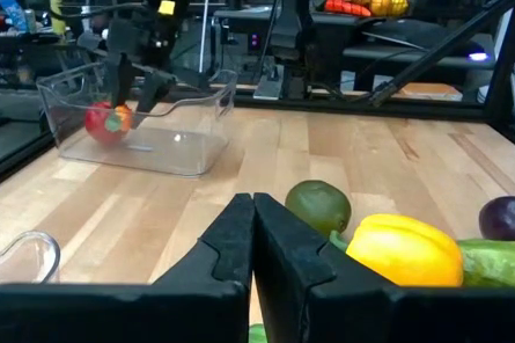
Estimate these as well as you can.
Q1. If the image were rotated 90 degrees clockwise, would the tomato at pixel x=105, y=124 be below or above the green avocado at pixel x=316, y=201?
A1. above

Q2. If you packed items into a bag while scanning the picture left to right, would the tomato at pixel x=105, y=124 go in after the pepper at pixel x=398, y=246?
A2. no

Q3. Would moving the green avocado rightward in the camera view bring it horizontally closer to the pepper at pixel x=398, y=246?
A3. yes

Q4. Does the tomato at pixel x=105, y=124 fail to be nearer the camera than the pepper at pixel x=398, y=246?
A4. yes

